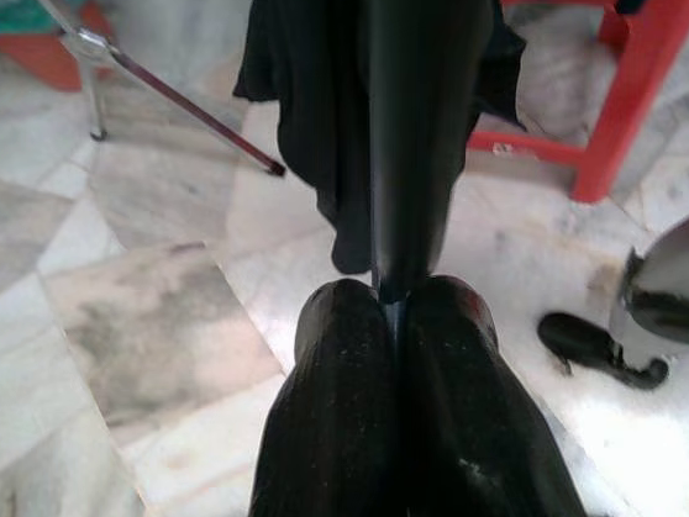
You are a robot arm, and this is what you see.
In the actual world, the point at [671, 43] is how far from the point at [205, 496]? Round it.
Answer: 91 centimeters
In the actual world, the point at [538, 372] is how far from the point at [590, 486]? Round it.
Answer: 18 centimeters
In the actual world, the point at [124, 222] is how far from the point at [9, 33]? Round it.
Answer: 39 centimeters
